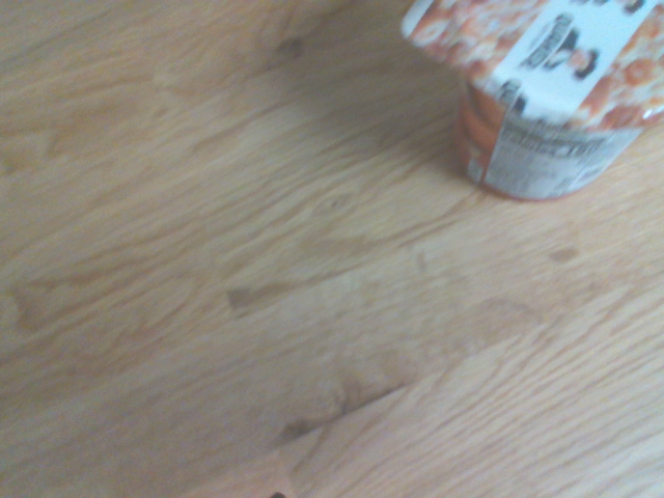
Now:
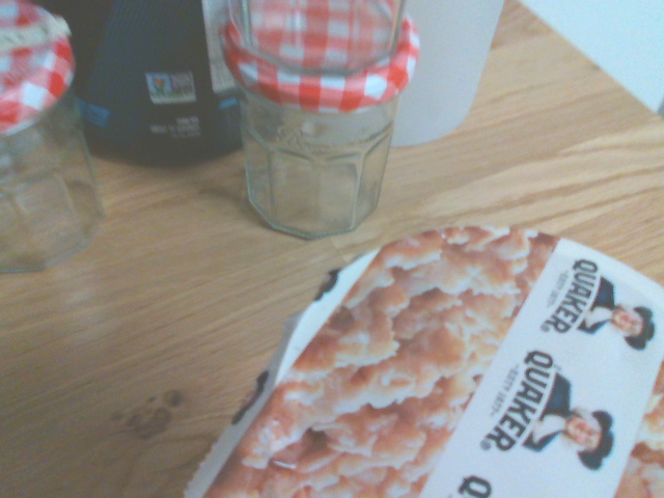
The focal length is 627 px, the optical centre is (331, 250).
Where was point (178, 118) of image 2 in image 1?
out of view
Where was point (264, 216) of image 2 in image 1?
out of view
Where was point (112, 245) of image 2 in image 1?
out of view
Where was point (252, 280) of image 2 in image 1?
out of view
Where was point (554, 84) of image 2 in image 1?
out of view
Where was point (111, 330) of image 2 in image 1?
out of view
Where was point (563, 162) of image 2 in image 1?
out of view
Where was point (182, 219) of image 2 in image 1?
out of view
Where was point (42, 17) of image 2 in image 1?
out of view
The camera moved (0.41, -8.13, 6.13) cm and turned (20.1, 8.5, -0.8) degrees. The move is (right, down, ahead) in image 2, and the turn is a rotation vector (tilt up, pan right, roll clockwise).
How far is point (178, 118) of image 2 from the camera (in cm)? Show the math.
Same point in image 1: out of view, so can't triangulate
Depth by eye ~ 32.8 cm
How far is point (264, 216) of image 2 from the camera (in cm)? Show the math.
Same point in image 1: out of view, so can't triangulate
Depth by eye ~ 34.2 cm
